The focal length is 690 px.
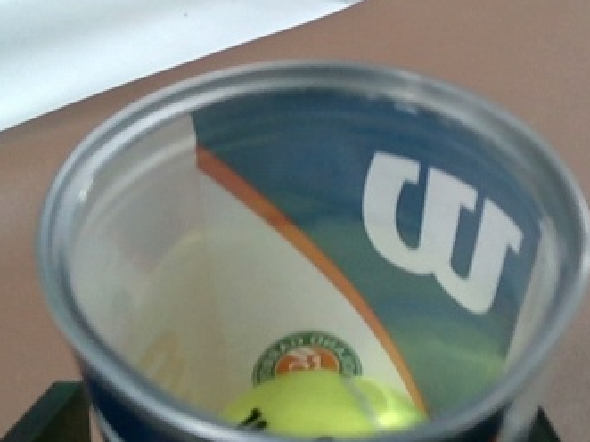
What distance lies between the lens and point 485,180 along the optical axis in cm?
13.4

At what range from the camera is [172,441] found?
9.4 cm

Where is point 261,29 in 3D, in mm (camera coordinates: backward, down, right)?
(-589, -166, -29)

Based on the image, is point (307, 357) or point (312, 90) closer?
point (312, 90)

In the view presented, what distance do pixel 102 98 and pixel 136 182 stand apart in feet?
1.255

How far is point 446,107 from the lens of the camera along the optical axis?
0.440 feet

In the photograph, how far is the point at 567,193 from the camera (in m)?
0.118

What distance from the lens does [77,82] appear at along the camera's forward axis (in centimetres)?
51.7

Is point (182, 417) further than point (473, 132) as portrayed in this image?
No

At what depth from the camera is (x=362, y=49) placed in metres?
0.556

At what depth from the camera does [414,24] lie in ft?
1.947

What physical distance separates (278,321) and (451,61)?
0.427 metres

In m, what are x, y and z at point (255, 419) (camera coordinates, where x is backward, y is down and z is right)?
(-0.173, 0.048, -0.009)

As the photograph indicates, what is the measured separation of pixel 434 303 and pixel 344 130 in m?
0.044

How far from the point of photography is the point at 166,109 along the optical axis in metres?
0.135

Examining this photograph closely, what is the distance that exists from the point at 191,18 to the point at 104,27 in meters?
0.074

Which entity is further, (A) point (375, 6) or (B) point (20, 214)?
(A) point (375, 6)

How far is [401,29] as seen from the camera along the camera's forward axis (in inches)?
22.97

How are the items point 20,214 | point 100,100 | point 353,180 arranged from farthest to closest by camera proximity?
1. point 100,100
2. point 20,214
3. point 353,180

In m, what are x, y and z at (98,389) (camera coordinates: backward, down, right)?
(-0.100, 0.023, -0.027)

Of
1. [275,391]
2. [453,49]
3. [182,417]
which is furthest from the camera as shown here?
[453,49]

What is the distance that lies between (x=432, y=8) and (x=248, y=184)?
0.523 m

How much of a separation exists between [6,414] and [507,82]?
1.343 ft
